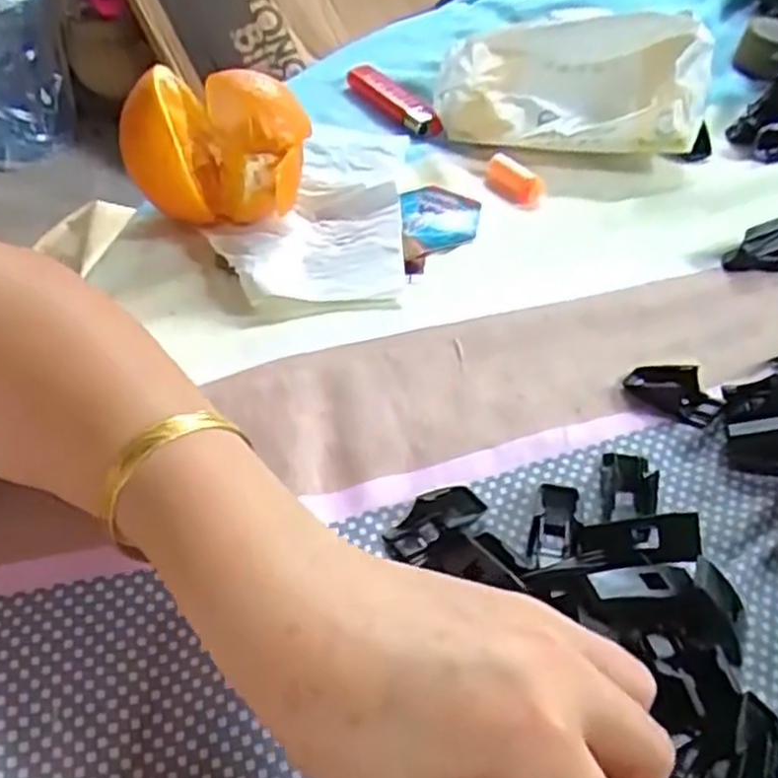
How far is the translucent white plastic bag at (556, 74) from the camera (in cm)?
44.3
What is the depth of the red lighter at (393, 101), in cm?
47.9
